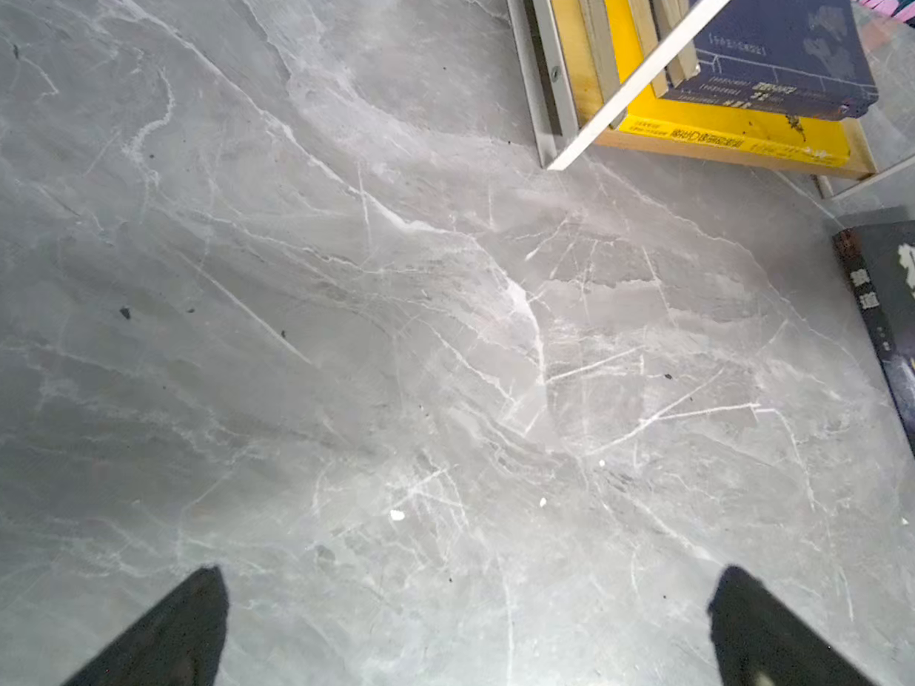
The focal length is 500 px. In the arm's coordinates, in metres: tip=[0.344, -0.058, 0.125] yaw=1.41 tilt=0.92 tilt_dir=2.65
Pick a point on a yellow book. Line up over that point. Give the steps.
Yellow book: pixel (808, 140)
Where the gripper would land: (348, 568)
Gap right in the image: about 0.272 m
Gap up in the image: about 0.235 m
Image right, in the arm's axes = (cos(yaw), sin(yaw)) = (cos(1.41), sin(1.41)) = (0.160, 0.987)
Image up, in the arm's axes = (-sin(yaw), cos(yaw)) = (-0.987, 0.160)
Move = gap right * image right + gap up * image up = 0.272 * (0.160, 0.987) + 0.235 * (-0.987, 0.160) = (-0.188, 0.306) m
New position = tip + move = (0.344, -0.058) + (-0.188, 0.306) = (0.156, 0.248) m
Length of the move = sqrt((-0.188)^2 + 0.306^2) = 0.359 m
Lined up to begin with (within 0.02 m)? 0.359 >= 0.02, so no
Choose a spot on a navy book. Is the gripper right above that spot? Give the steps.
Navy book: pixel (779, 47)
Where the gripper would land: (348, 568)
Gap right in the image: about 0.206 m
Gap up in the image: about 0.251 m
Image right, in the arm's axes = (cos(yaw), sin(yaw)) = (cos(1.41), sin(1.41)) = (0.160, 0.987)
Image up, in the arm's axes = (-sin(yaw), cos(yaw)) = (-0.987, 0.160)
Move = gap right * image right + gap up * image up = 0.206 * (0.160, 0.987) + 0.251 * (-0.987, 0.160) = (-0.215, 0.243) m
New position = tip + move = (0.344, -0.058) + (-0.215, 0.243) = (0.129, 0.185) m
Length of the move = sqrt((-0.215)^2 + 0.243^2) = 0.324 m
Lined up (within 0.02 m)? 0.324 >= 0.02, so no
